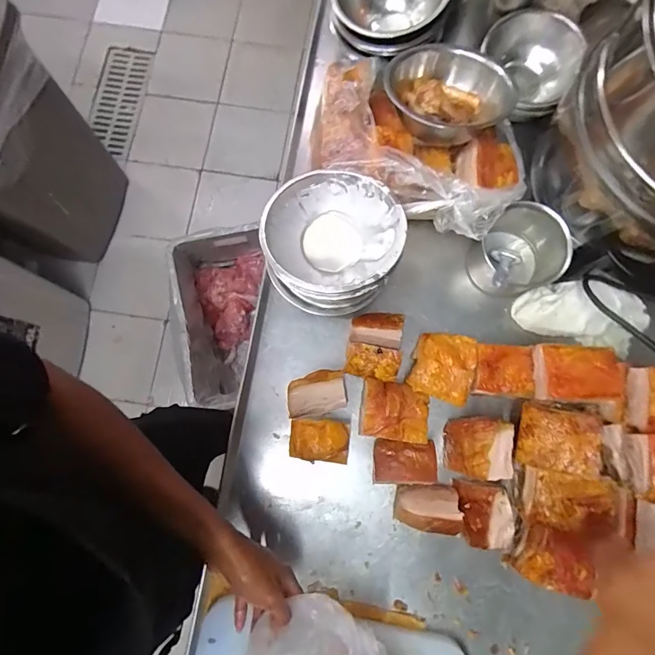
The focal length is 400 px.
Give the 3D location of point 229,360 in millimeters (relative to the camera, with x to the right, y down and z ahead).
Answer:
(-334, 112, 1371)

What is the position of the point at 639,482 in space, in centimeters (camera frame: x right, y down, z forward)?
(35.3, 17.5, 45.7)

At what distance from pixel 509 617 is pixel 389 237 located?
1.751 feet

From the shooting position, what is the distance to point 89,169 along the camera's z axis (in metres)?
1.404

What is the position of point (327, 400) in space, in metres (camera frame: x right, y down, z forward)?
(0.000, 0.100, 0.551)

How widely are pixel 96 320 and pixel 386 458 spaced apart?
52.15 inches

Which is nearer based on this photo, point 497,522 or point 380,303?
point 497,522

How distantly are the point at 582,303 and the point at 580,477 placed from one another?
241mm

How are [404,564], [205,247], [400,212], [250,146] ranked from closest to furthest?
[400,212]
[404,564]
[205,247]
[250,146]

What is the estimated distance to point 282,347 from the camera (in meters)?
0.607

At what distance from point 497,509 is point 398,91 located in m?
0.591

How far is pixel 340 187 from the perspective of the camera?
537 millimetres

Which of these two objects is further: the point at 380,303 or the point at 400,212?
the point at 380,303

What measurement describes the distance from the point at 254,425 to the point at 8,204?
1.013 metres

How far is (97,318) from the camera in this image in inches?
58.04

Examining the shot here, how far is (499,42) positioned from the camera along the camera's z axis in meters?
0.638

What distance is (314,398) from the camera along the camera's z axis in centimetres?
55.0

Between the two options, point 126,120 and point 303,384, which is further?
point 126,120

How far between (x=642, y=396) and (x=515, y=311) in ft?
0.614

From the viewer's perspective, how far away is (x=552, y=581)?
510 millimetres

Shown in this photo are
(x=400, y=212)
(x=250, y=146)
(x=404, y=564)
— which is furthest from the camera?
(x=250, y=146)

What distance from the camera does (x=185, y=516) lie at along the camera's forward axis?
40.8 centimetres

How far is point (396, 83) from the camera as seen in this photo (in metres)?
0.578
